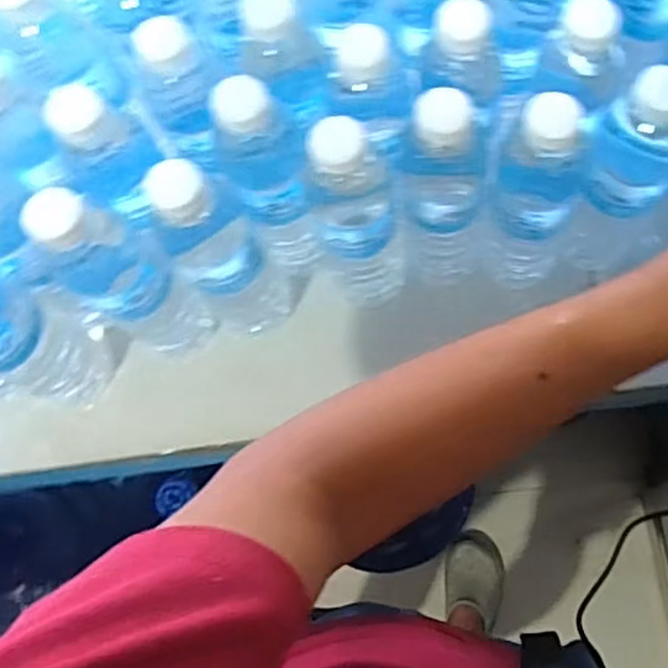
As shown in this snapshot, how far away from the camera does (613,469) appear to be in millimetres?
1286

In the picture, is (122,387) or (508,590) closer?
(122,387)

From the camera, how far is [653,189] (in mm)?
457

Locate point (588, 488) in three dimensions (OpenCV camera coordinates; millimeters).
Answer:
(475, 289, 1290)

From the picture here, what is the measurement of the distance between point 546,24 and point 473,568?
1.00m

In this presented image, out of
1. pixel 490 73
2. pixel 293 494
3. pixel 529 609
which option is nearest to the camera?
pixel 293 494

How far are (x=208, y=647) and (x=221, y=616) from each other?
0.035ft

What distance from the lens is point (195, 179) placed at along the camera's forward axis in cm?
41.7

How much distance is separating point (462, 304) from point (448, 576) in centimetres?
80.0

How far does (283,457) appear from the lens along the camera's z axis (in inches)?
12.13

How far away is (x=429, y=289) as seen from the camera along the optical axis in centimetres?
59.8

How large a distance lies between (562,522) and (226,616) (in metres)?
1.18

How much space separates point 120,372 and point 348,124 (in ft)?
1.00

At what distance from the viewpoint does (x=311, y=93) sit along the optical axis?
46.4 centimetres

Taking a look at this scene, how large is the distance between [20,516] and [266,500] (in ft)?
2.99

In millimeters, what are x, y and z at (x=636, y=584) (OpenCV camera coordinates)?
(555, 461, 1249)

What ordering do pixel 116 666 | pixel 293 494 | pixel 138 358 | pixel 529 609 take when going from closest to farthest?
1. pixel 116 666
2. pixel 293 494
3. pixel 138 358
4. pixel 529 609

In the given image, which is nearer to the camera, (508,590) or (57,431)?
(57,431)

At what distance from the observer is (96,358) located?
60.4 cm

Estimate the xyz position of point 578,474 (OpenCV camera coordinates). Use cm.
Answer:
(45.8, 26.4, 129.6)

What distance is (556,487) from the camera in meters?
1.31

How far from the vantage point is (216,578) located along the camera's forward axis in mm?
248

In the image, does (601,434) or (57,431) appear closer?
(57,431)
